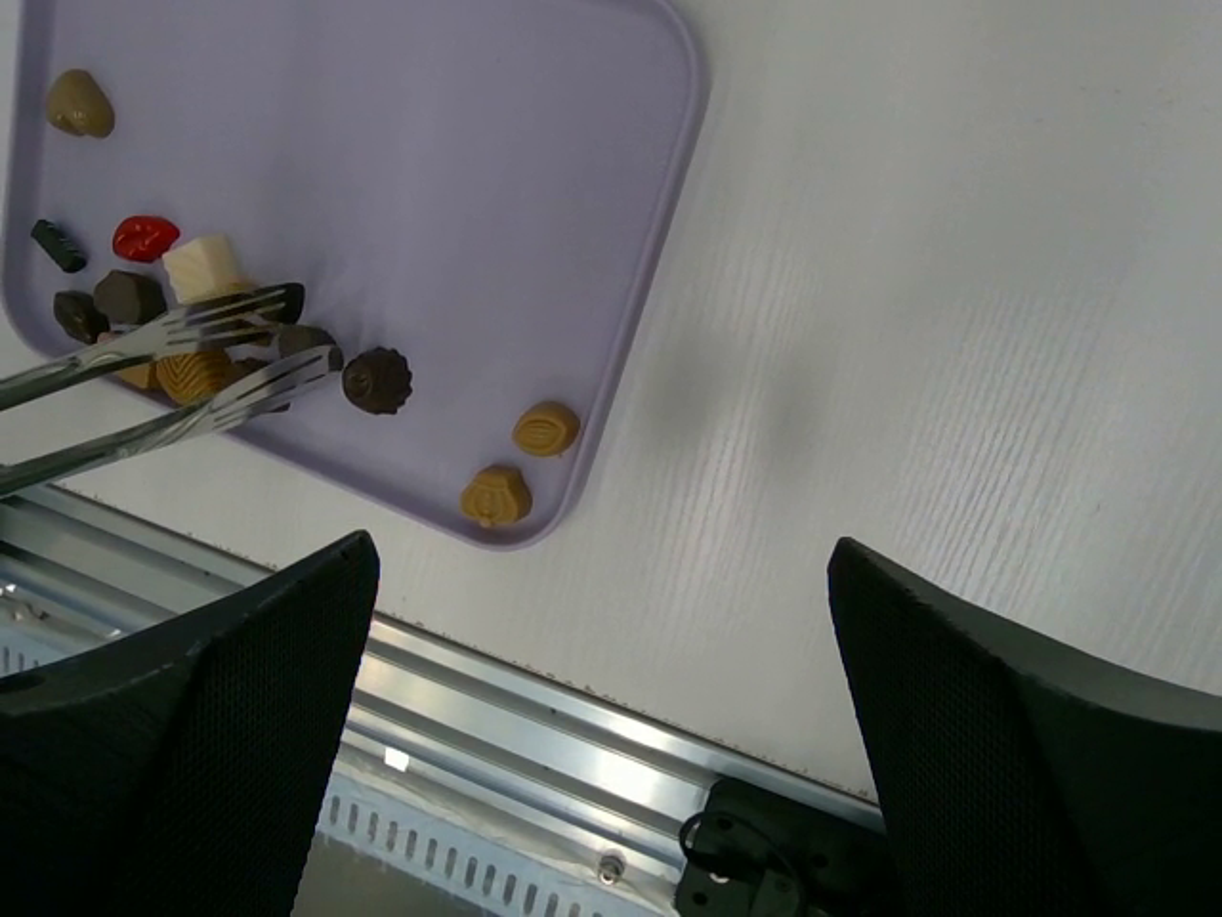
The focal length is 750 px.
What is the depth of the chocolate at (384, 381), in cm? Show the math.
Real size ≈ 2.8 cm
Edges: (342, 381), (411, 381)
Size in the image = 411 - 342 = 69 px
Depth = focal length × real size / size in the image = 750 × 2.8 / 69 = 30.4 cm
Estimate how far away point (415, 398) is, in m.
0.320
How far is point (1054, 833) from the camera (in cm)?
7.2
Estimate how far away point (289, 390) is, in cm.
32.2
